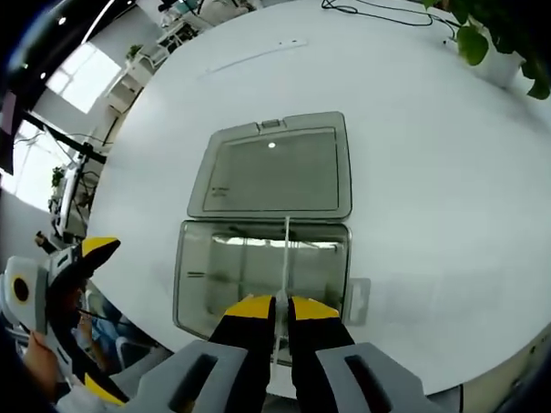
Estimate the true distance between point [329, 301] and point [249, 237]. No need to be exact.

10 cm

Q: distance between point [202, 66] and point [140, 264]? No need to be exact.

51 cm

Let me know the depth of point [328, 316]. No need to be exact.

8 cm

